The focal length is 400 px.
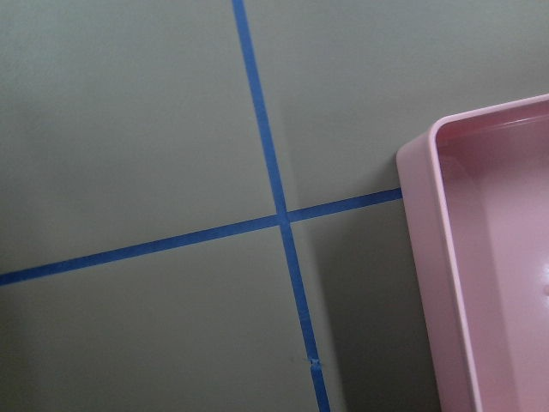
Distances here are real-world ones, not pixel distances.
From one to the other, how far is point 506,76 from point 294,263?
0.824ft

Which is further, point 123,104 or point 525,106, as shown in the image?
point 123,104

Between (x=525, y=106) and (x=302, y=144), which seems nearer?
(x=525, y=106)

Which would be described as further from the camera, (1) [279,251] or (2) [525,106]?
(1) [279,251]

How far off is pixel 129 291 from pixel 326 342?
0.185 m

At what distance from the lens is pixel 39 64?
35.1 centimetres

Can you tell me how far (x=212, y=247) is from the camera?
1.178 feet

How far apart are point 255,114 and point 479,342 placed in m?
0.287

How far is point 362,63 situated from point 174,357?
31.3 cm

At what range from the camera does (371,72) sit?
353 millimetres

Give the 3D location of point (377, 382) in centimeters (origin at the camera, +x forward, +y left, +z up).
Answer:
(36.6, -9.4, -16.0)

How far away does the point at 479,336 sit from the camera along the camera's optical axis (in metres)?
0.359

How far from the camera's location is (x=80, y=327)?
361mm

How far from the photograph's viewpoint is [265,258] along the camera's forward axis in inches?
14.17

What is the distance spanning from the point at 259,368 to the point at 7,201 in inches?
10.72

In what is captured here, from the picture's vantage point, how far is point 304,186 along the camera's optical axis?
357 millimetres

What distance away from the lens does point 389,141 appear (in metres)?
0.356

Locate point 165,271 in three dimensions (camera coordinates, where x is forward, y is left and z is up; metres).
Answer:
(0.360, 0.099, -0.057)

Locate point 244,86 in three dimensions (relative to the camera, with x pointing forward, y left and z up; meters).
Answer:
(0.353, 0.027, 0.108)

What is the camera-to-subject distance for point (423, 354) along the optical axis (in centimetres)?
36.4

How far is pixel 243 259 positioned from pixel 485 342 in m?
0.231
